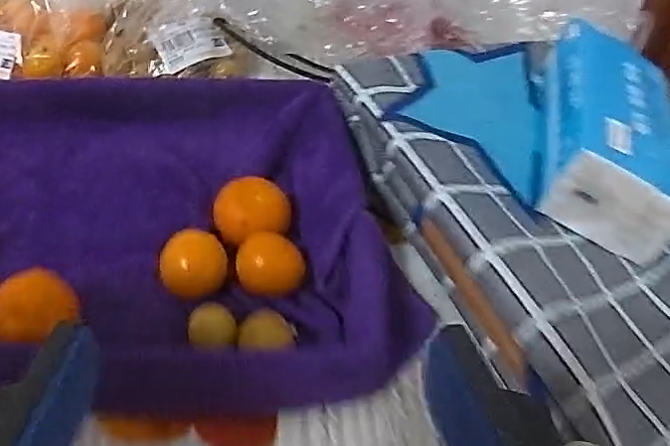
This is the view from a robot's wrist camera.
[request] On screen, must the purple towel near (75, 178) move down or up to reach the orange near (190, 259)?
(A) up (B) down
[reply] B
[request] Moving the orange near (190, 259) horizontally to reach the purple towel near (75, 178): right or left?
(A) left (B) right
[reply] A
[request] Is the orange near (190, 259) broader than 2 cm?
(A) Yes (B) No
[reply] A
